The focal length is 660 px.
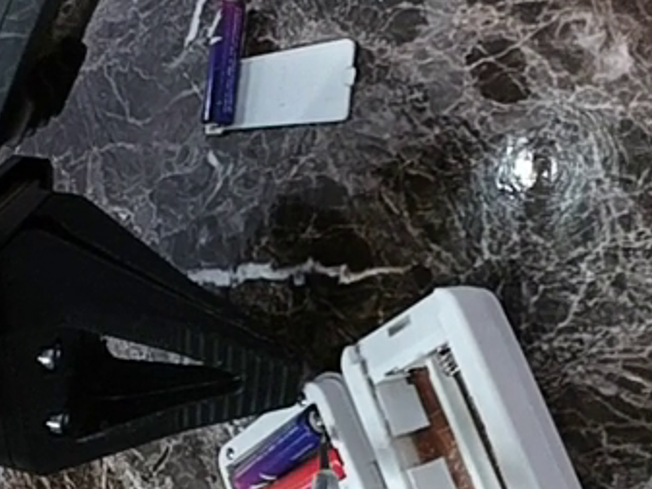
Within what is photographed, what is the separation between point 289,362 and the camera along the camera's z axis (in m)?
0.162

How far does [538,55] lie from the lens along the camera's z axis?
0.143m

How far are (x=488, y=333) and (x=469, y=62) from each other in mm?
67

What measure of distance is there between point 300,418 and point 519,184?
8.1 centimetres

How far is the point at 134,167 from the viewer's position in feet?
0.851

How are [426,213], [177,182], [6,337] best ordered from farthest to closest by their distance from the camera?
[177,182] > [426,213] > [6,337]

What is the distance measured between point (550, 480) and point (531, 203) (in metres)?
0.060

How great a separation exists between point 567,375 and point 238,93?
0.451 ft

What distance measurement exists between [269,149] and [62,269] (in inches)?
3.19

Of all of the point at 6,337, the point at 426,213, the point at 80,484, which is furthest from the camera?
the point at 80,484

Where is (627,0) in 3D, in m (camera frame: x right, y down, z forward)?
(0.065, -0.054, 0.128)

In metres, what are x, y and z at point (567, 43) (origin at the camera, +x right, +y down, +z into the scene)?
(0.054, -0.046, 0.138)

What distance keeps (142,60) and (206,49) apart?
45 mm

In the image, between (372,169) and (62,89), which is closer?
(62,89)

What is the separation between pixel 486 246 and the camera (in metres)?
0.150

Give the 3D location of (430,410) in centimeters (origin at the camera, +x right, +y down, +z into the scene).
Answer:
(2.4, 3.8, 14.6)

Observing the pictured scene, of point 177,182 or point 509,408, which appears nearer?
point 509,408

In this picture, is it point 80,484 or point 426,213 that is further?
point 80,484

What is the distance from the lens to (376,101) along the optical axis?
176 mm

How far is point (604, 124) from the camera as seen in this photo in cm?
13.1

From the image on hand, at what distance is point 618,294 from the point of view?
0.127 meters

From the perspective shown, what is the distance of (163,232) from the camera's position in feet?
0.794

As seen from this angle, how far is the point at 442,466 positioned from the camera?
0.141 m
